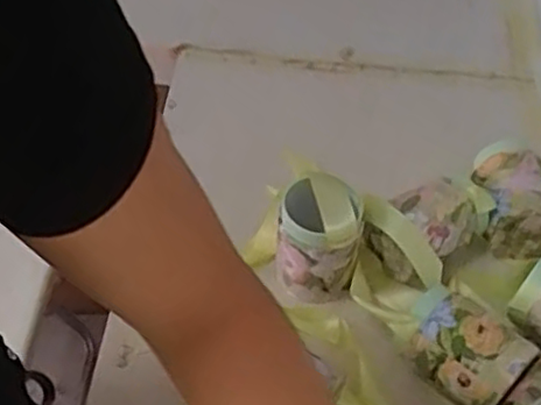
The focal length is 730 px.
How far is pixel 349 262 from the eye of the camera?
625mm

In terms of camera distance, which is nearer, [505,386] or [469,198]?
[505,386]

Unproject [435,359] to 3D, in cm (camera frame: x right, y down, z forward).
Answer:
(12.9, 12.3, 56.2)

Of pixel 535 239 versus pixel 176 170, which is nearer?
pixel 176 170

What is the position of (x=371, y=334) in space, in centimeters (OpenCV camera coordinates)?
(8.8, 11.6, 63.4)

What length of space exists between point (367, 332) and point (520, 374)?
14.1 cm

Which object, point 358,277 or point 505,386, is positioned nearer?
point 505,386

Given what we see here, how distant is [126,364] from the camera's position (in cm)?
61.4

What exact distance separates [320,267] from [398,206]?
0.095 meters

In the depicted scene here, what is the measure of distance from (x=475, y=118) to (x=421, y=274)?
300 mm

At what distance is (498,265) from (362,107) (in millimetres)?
271

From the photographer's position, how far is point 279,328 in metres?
0.380

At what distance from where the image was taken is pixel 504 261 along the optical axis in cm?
68.9

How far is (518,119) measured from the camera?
0.828 m

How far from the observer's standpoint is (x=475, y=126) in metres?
0.847

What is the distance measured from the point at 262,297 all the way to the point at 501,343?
255mm

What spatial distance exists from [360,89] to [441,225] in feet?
0.923

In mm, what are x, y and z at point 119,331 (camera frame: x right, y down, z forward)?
(-127, 109, 623)

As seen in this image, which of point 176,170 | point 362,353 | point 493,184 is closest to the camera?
point 176,170

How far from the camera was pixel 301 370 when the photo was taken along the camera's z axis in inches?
14.87

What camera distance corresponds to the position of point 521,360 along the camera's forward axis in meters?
0.543

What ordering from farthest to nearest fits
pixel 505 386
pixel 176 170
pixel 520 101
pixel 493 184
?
pixel 520 101 → pixel 493 184 → pixel 505 386 → pixel 176 170

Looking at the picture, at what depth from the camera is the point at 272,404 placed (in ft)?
1.191
